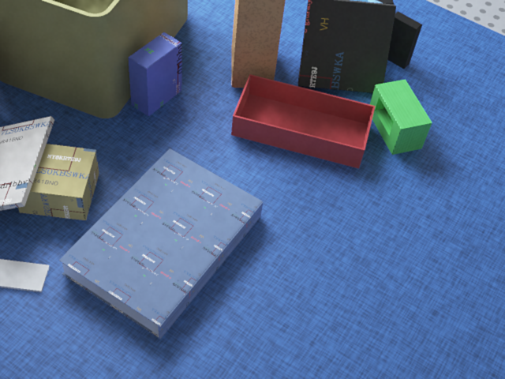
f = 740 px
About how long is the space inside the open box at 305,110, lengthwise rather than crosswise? Approximately 6 in
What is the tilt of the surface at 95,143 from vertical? Approximately 90 degrees
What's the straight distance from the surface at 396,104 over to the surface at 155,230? Approximately 12 in
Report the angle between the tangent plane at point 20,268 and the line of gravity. Approximately 90 degrees
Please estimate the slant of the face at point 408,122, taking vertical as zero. Approximately 89 degrees
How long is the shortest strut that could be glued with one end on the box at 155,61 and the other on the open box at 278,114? Approximately 3 in
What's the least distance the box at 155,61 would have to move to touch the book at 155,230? Approximately 3 in
